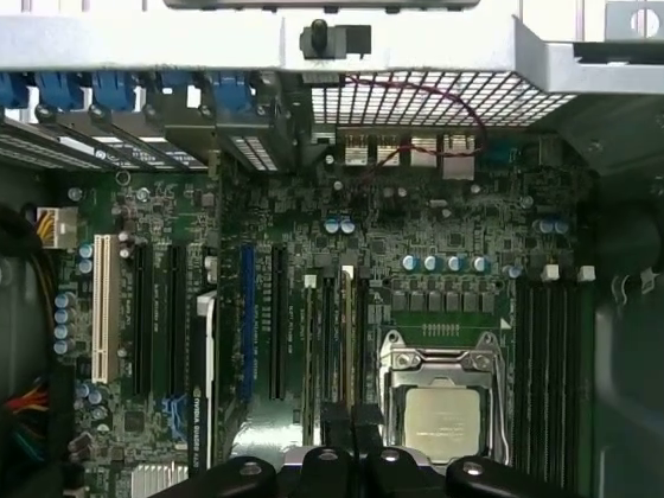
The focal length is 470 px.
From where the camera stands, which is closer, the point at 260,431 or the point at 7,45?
the point at 7,45

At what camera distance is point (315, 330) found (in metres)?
0.278

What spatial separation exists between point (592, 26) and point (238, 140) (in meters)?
0.253

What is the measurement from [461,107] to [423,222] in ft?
0.277

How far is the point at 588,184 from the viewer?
282 millimetres

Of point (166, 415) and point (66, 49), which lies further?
point (166, 415)

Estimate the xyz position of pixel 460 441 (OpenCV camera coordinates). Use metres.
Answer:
(0.074, 0.111, 0.273)

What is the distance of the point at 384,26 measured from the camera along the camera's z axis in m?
0.130

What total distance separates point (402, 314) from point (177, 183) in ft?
0.512

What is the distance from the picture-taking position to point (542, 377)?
0.910ft

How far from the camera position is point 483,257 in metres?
0.279

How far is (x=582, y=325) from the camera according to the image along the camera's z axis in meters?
0.280

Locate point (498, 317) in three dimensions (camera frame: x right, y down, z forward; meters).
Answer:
(0.099, 0.040, 0.281)

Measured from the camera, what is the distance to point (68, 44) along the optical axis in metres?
0.128

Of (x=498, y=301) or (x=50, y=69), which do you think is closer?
(x=50, y=69)

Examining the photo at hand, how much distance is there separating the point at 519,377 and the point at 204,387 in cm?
18.2

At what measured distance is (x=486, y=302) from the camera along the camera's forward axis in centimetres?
27.5

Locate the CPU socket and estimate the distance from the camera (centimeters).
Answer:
(446, 408), 27.3 centimeters
